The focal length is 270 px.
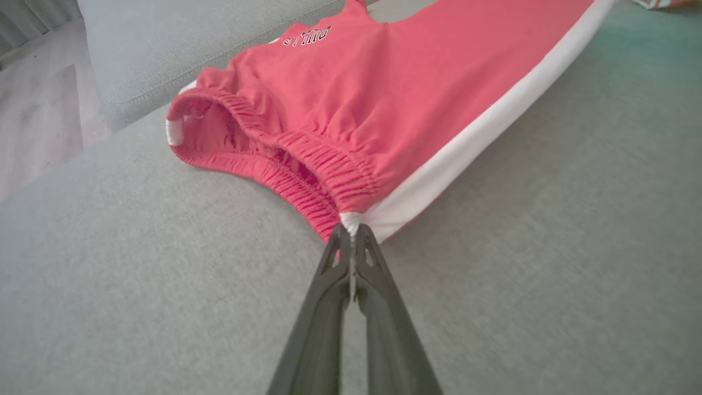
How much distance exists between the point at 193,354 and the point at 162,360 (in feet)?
0.06

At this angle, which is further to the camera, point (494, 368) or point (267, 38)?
point (267, 38)

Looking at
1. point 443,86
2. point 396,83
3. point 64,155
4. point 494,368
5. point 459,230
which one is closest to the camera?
point 494,368

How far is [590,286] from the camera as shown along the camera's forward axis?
0.425ft

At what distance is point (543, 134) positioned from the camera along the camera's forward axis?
0.574 ft

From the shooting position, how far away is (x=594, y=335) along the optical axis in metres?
0.12

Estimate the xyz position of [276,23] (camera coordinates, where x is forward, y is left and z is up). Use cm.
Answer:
(46.2, 13.2, 32.8)

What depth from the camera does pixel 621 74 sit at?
0.646 ft

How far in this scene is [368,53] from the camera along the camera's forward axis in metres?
0.21

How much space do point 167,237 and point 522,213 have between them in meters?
0.22

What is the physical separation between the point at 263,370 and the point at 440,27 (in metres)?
0.29

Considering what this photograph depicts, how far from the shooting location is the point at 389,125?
156 millimetres

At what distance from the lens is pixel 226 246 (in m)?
0.16

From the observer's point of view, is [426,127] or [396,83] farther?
[396,83]

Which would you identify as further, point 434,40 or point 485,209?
point 434,40

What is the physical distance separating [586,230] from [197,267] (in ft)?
0.73

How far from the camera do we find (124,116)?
1.343 feet

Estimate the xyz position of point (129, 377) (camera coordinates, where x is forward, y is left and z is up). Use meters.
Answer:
(0.131, 0.113, -0.086)

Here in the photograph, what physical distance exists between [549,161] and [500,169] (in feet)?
0.10

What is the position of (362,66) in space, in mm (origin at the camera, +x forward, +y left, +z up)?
(197, -9, 107)

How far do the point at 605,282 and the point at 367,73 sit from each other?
0.622ft

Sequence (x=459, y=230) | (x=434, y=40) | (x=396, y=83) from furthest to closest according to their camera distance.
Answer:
(x=434, y=40) > (x=396, y=83) > (x=459, y=230)

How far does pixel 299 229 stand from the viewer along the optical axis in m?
0.16
